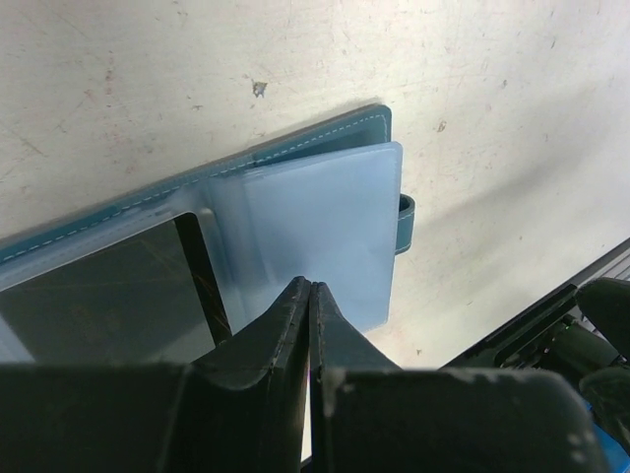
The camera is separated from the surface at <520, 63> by 8 inches.
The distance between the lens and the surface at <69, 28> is 4 inches.
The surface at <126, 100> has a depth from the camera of 4 inches.
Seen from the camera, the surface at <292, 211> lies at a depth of 6 inches.
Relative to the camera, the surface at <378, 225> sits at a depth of 6 inches.
